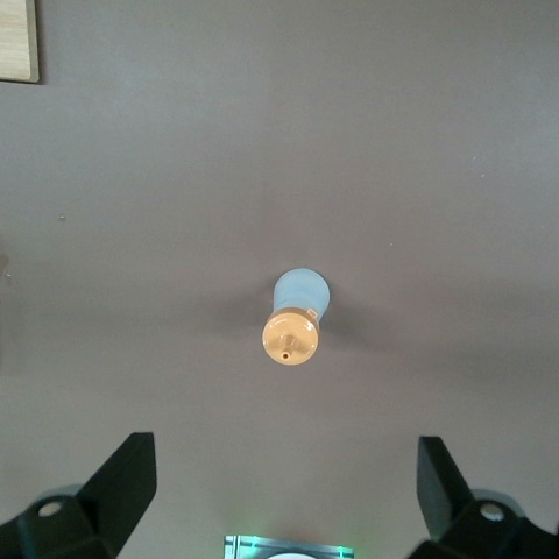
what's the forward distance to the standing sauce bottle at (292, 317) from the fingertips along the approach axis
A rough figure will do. about 26 cm
